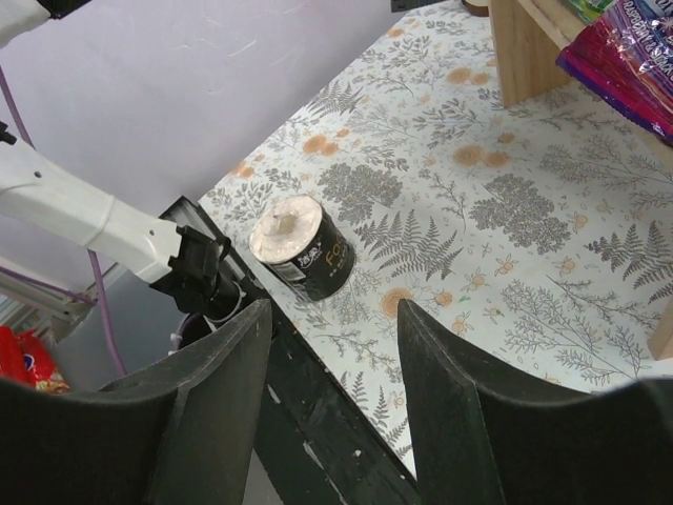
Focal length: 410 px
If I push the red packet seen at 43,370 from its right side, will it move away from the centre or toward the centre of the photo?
away from the centre
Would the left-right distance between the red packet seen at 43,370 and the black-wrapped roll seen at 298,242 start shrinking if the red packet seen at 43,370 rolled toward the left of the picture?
no
